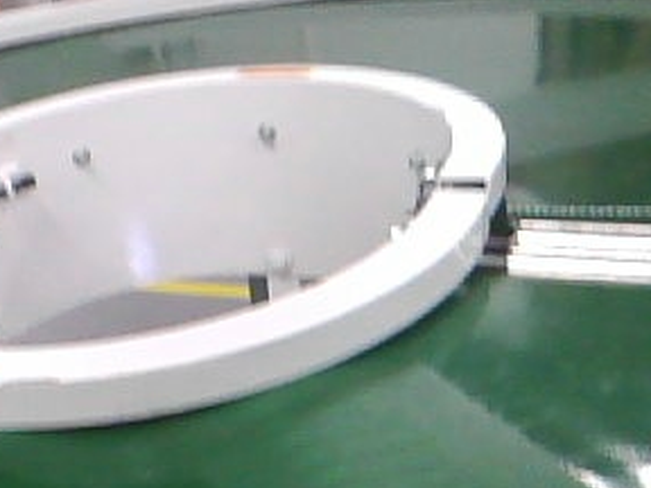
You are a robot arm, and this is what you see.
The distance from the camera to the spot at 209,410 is 640mm.
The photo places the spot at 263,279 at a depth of 1222mm.
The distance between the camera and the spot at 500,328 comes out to 709mm.
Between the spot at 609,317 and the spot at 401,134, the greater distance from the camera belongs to the spot at 401,134.
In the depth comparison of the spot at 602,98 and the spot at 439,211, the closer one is the spot at 439,211.
